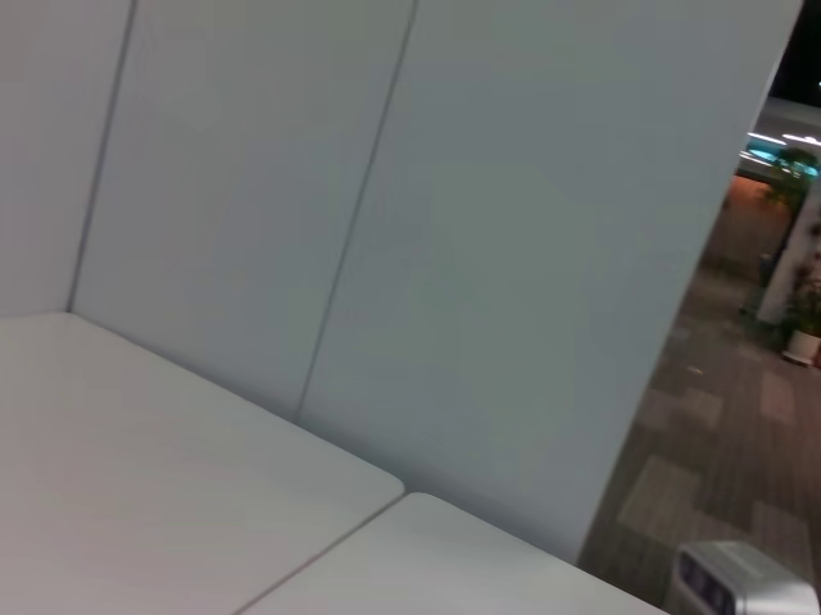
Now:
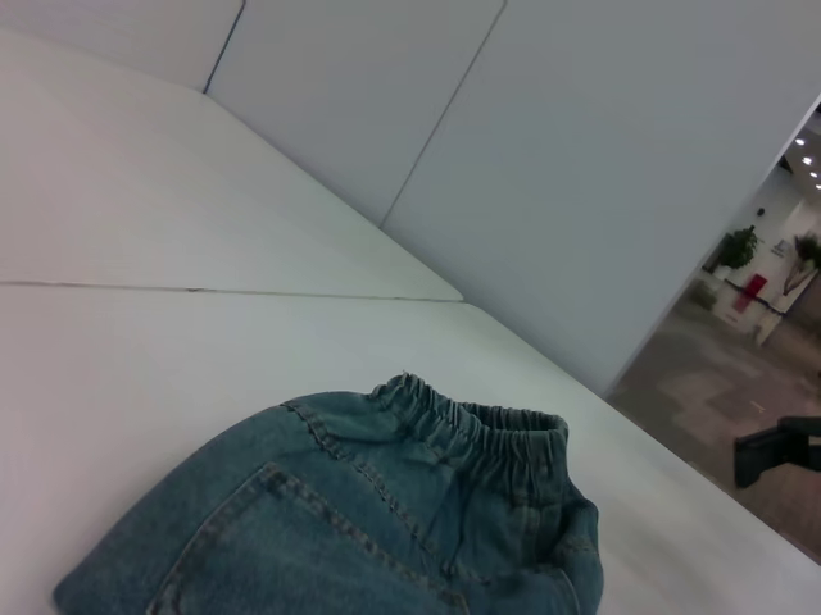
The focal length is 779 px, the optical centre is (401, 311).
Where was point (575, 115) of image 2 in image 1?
[469, 271]
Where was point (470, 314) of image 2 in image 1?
[419, 511]
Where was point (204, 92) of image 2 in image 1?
[67, 311]
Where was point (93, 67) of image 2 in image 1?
out of view
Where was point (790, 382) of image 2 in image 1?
[717, 331]
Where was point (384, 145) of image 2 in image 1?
[277, 331]
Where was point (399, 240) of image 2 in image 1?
[321, 427]
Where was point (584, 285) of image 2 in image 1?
[527, 442]
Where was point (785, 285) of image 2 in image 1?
hidden
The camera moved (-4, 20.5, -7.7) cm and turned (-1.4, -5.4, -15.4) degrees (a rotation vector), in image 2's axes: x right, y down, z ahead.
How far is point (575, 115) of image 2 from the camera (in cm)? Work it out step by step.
Match in image 1: (469, 271)
Lens distortion: small
Without the rotation = (469, 271) rotated by (1.4, 5.4, 15.4) degrees = (554, 281)
Disparity in y = 281 - 115 = 166 px
Pixels from centre = 281 - 311 = -30 px
Depth = (focal length * move down - pixels from centre * move ahead) / disparity = (779 * 20.5 - (-30) * (-7.7)) / 166 = (15969.5 - 231) / 166 = 15738.5 / 166 = 94.8 cm
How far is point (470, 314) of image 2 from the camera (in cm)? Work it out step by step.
Match in image 1: (419, 511)
Lens distortion: small
Without the rotation = (419, 511) rotated by (1.4, 5.4, 15.4) degrees = (440, 499)
Disparity in y = 499 - 314 = 185 px
Pixels from centre = 499 - 311 = 188 px
Depth = (focal length * move down - pixels from centre * move ahead) / disparity = (779 * 20.5 - 188 * (-7.7)) / 185 = (15969.5 - (-1447.6)) / 185 = 17417.1 / 185 = 94.1 cm
